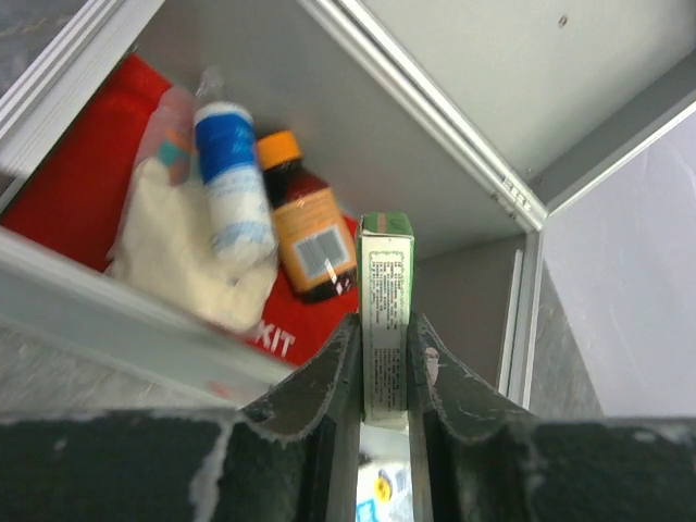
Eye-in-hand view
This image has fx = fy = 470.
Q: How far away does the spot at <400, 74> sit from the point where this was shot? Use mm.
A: approximately 229 millimetres
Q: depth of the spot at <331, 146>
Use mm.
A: approximately 286 millimetres
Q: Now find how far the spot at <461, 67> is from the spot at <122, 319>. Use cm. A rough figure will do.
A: approximately 22 centimetres
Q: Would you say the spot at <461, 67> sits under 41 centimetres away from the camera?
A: yep
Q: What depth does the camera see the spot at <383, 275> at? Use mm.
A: approximately 138 millimetres
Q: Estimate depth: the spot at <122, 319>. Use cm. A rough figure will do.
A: approximately 13 centimetres
